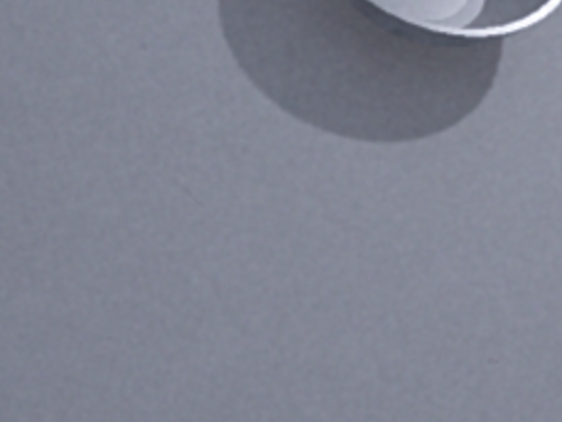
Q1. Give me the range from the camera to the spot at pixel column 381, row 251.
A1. 38.1cm.

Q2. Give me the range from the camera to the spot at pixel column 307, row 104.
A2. 40.9cm.

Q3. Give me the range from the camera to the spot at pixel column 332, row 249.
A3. 37.8cm.

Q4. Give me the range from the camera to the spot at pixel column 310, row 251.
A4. 37.5cm.

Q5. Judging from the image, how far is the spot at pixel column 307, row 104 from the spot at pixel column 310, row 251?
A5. 7.0cm.

